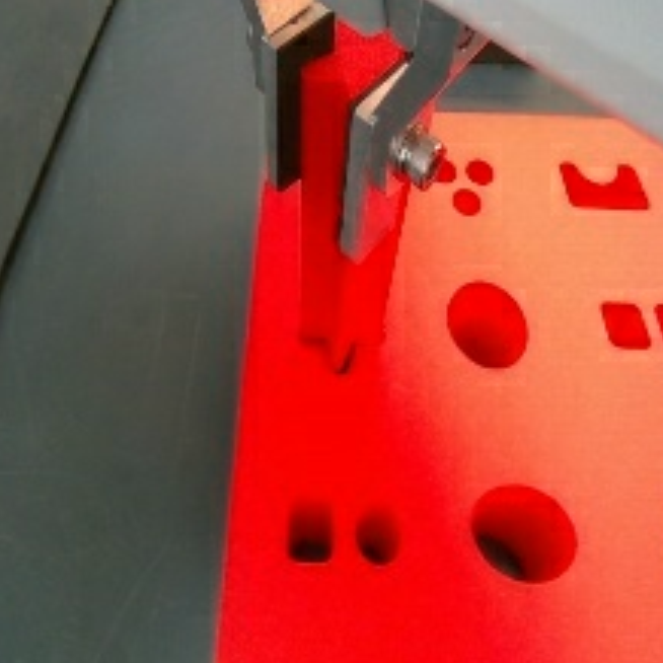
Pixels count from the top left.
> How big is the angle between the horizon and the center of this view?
58°
